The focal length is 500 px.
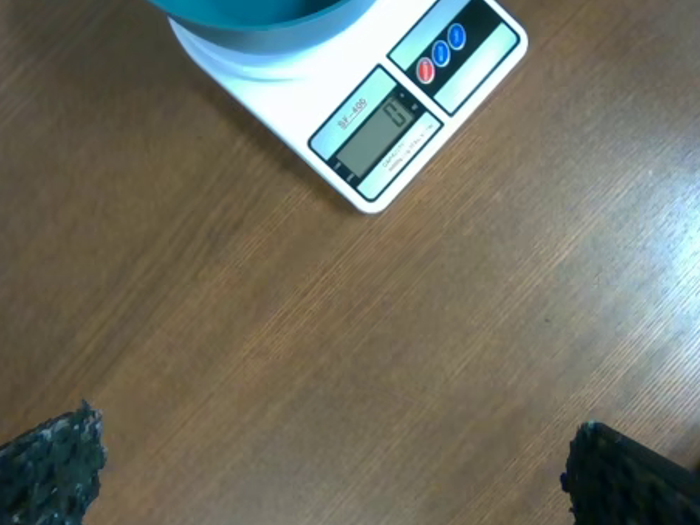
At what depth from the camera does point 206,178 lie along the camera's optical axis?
33.1cm

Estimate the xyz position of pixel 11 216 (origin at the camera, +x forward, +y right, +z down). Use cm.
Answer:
(33.3, -22.8, -3.1)

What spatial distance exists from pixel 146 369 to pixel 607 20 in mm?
378

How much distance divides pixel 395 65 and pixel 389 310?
0.152 meters

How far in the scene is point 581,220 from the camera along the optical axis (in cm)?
32.3

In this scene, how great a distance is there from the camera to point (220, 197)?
0.330 meters

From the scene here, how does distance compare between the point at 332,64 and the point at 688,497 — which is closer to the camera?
the point at 688,497

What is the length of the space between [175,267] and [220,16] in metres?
0.156

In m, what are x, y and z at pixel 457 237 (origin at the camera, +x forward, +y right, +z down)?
(0.324, 0.069, -0.016)

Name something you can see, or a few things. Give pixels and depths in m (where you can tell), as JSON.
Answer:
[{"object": "scale", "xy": [374, 95], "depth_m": 0.310}, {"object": "bowl", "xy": [259, 6]}]

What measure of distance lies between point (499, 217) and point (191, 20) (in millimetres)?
210

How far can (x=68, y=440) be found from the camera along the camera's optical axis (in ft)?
0.273

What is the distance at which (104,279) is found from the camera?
328 mm

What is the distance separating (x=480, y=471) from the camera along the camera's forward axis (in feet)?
1.029

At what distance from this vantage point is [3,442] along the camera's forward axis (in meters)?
0.323

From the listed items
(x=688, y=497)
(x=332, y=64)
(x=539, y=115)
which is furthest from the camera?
(x=539, y=115)

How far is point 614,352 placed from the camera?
317 millimetres
